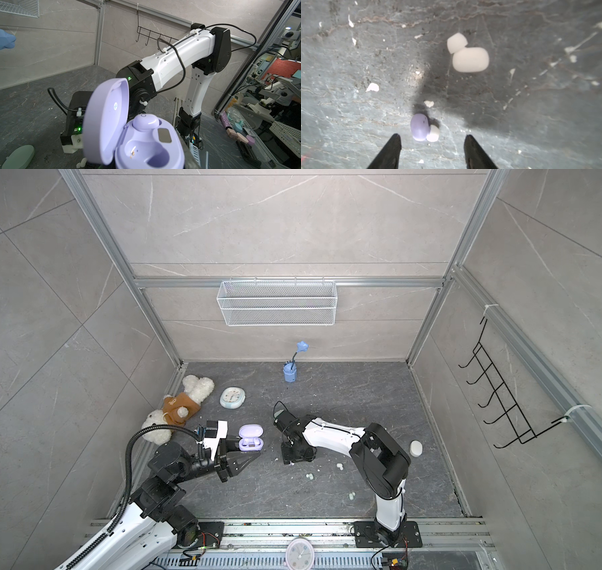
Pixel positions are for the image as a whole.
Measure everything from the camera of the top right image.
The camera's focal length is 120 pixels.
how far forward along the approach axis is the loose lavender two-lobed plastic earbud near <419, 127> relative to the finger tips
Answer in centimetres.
0.7 centimetres.
